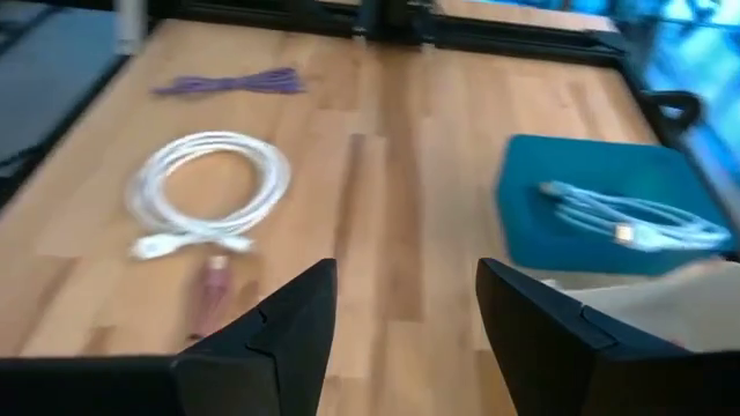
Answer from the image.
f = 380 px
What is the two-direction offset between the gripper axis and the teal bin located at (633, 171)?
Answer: Right: 0.266m, then down: 0.049m
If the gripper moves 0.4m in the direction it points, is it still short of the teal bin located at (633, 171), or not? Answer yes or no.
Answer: no
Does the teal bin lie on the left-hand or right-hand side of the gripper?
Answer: Right!
